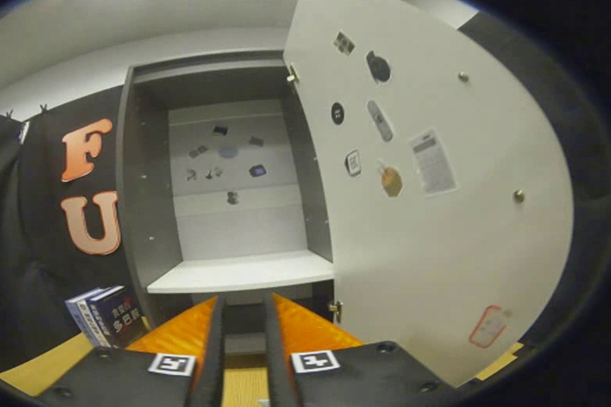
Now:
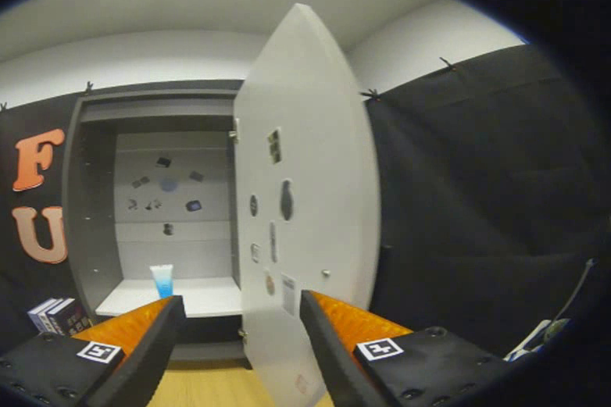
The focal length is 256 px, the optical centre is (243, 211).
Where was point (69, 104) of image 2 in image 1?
[114, 94]
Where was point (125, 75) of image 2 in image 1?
hidden
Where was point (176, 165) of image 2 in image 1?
[233, 132]
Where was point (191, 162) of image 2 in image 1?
[249, 129]
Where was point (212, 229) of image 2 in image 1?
[280, 194]
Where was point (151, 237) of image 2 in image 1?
[213, 208]
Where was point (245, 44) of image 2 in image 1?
[275, 34]
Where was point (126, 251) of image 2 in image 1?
[186, 227]
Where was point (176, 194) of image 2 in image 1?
[237, 161]
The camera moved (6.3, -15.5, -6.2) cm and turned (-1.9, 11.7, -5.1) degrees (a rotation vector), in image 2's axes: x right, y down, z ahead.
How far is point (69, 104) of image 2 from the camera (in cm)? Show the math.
Match in image 1: (114, 94)
Lens distortion: too large to triangulate
Estimated depth ~ 92.1 cm
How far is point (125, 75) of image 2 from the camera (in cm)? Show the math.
Match in image 1: hidden, so can't triangulate
Estimated depth ~ 139.9 cm
